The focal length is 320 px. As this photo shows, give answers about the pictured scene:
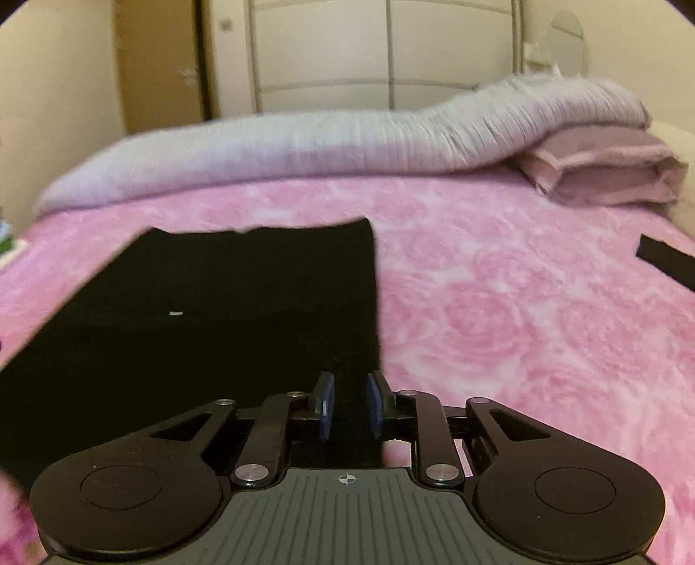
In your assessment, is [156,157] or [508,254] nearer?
[508,254]

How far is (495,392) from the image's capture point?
211mm

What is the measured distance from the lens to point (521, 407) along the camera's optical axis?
0.647 ft

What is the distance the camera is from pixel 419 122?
0.710 m

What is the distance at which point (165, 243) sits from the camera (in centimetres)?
44.3

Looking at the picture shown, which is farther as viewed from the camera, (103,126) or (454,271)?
(103,126)

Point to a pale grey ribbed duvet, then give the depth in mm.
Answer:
(304, 144), 652 mm

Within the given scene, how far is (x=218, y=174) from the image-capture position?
2.202 feet

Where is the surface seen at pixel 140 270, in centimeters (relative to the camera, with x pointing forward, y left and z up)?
(37.2, 27.7, 4.0)

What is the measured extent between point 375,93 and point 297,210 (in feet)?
5.633

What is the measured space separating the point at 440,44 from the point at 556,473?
228.9cm

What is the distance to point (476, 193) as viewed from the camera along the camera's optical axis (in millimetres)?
586

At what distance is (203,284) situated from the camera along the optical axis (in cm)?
33.8

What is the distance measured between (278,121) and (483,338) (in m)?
0.818

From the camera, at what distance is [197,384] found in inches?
8.63

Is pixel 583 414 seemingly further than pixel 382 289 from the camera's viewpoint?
No

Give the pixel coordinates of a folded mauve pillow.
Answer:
(608,174)

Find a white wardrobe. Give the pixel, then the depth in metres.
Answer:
(387, 52), 1.554 metres

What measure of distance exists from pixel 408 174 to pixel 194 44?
1812 mm

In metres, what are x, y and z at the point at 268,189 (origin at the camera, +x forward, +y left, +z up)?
(0.631, 0.158, 0.233)
